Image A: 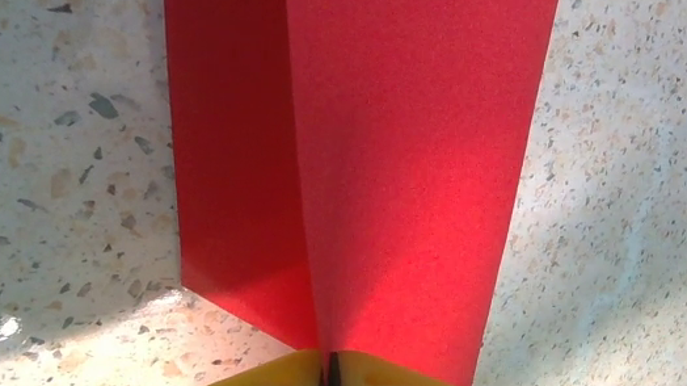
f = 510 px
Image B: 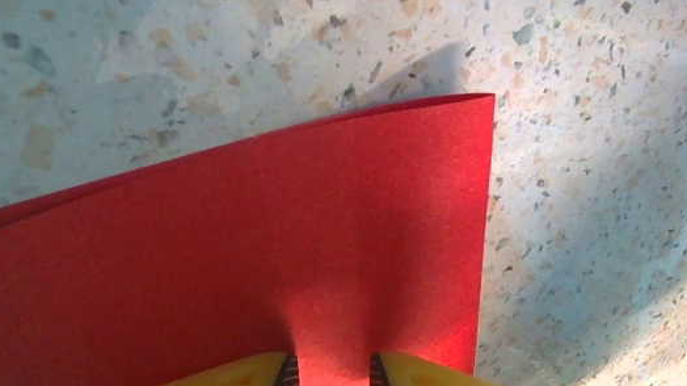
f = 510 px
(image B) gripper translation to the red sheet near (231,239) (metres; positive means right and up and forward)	-0.015, 0.032, -0.005
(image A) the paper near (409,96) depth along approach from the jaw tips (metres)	0.037
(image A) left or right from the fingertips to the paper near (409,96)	right
